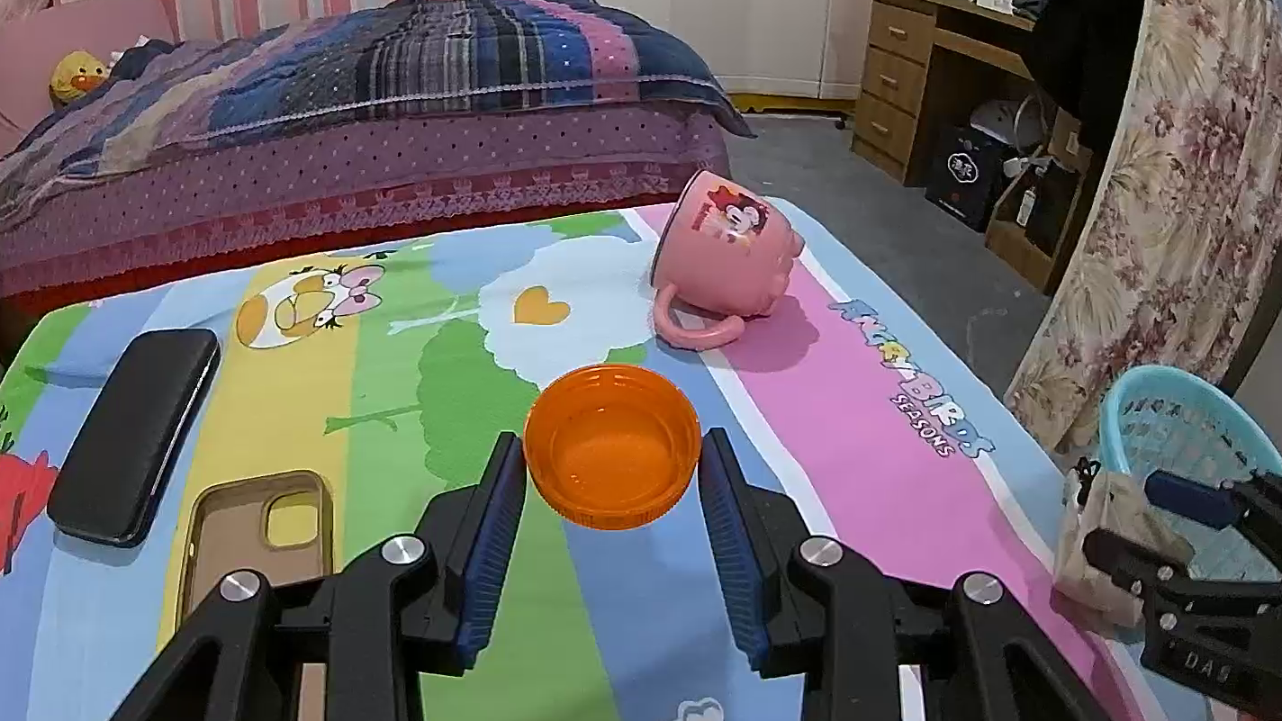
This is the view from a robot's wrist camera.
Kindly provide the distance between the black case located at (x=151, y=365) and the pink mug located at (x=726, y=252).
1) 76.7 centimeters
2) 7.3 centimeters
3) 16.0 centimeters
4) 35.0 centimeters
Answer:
4)
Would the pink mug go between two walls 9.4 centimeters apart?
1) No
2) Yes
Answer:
2)
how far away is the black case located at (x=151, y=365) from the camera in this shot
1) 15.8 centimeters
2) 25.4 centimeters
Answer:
2)
